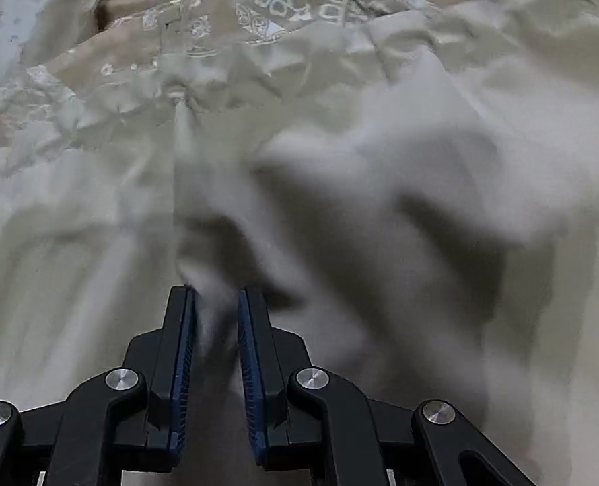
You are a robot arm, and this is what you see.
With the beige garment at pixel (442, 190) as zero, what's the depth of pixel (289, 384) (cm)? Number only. -3.3
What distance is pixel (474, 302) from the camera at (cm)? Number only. 11.0
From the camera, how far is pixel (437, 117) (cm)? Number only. 12.4
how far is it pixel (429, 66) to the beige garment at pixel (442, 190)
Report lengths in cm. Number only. 4.6
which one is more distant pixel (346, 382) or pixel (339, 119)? pixel (339, 119)
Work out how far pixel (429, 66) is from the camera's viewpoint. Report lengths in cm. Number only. 13.0
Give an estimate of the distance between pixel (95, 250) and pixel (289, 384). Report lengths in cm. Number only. 8.8
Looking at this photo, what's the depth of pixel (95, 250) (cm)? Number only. 13.2
